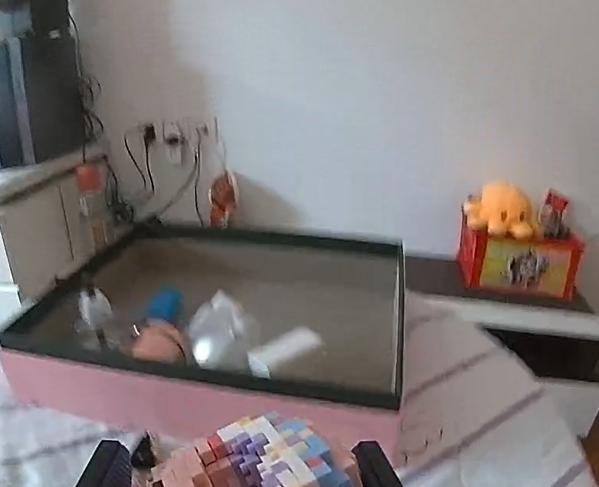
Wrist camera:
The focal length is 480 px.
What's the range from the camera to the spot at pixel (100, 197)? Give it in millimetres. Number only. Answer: 1210
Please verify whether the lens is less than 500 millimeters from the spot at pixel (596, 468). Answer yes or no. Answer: No.
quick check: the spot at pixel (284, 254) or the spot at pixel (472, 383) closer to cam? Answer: spot at pixel (472, 383)
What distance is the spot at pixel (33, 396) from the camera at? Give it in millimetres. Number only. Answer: 292
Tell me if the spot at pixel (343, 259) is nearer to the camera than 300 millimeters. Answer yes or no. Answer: No.
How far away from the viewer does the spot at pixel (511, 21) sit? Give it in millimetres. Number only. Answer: 1150
